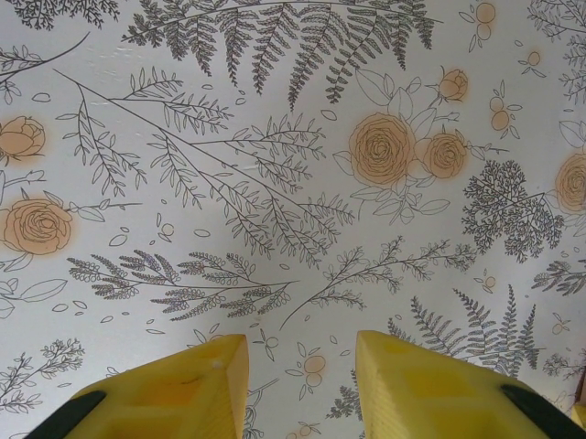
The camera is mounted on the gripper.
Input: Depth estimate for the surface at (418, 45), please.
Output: 19.5 centimeters
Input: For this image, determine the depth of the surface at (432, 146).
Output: 20.6 centimeters
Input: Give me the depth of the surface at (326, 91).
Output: 18.6 centimeters
